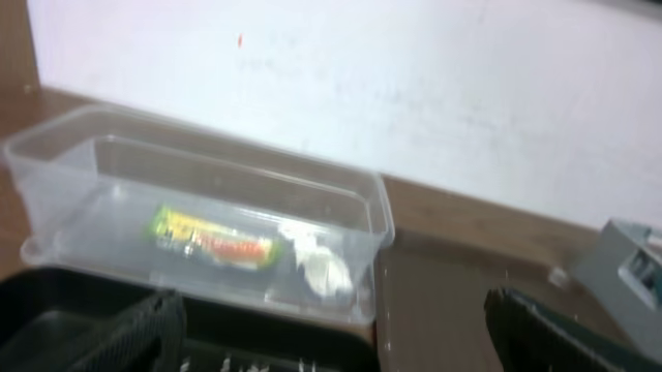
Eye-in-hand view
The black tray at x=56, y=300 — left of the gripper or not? yes
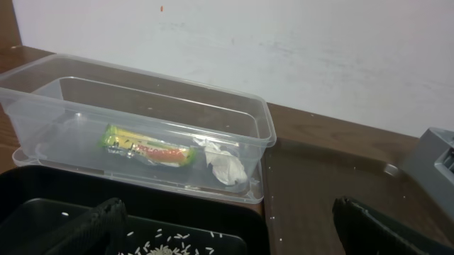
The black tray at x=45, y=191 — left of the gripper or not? yes
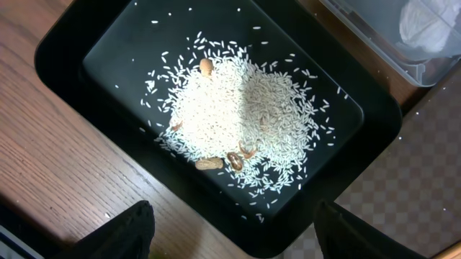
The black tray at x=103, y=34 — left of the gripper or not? yes
